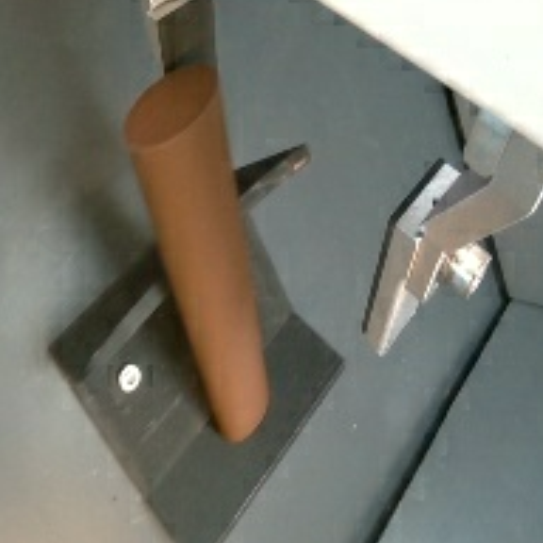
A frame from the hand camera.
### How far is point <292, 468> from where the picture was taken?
286 mm

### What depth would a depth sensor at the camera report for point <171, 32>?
140 mm

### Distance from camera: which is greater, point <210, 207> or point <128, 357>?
point <128, 357>

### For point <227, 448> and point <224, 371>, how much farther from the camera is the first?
41 mm

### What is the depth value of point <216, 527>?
216 mm

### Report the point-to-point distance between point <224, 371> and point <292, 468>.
117 mm

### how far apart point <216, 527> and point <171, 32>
171 mm

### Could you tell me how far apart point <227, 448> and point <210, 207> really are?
128 mm

